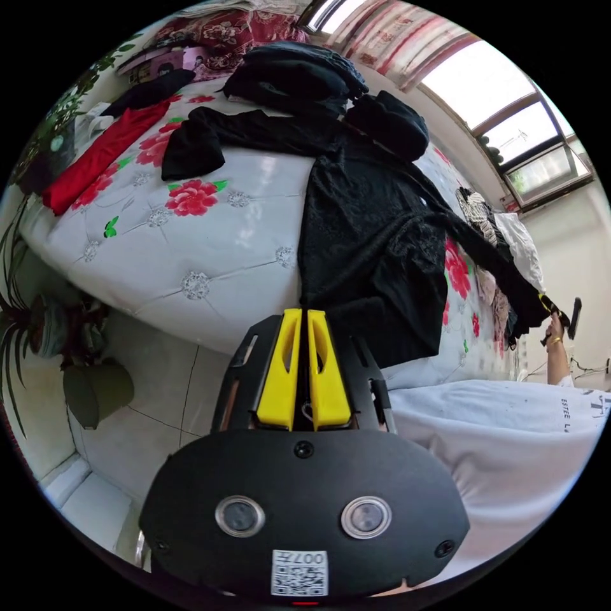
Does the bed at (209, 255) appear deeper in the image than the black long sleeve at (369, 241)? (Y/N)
N
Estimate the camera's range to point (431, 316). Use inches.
~13.3 in
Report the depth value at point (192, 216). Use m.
~0.216 m
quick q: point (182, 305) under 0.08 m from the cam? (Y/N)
N
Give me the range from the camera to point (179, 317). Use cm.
~20.1 cm
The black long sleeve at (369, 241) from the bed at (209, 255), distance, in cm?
~28.6 cm
